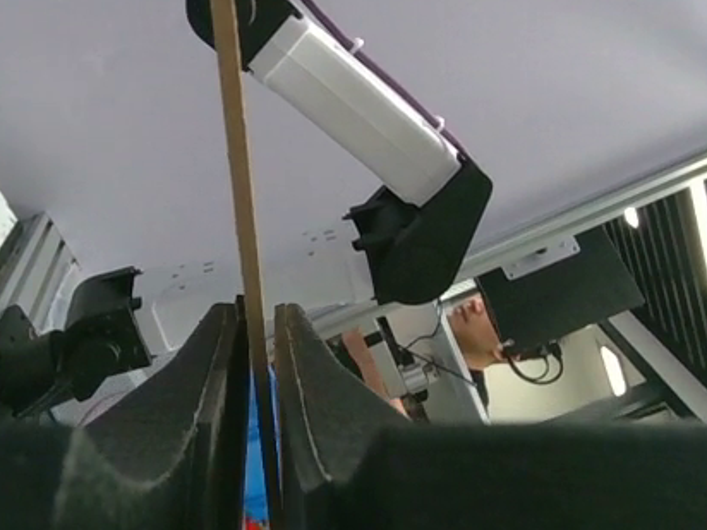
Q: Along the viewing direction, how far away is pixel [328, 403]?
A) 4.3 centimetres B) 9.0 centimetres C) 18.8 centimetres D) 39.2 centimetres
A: B)
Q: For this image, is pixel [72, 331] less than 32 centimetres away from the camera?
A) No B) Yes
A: A)
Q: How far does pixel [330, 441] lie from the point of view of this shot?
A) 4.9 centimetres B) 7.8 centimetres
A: B)
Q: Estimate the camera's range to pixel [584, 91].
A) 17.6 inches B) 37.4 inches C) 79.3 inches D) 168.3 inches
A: B)
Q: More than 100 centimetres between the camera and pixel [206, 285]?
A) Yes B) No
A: B)
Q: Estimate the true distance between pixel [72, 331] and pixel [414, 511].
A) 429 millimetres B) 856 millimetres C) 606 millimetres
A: C)
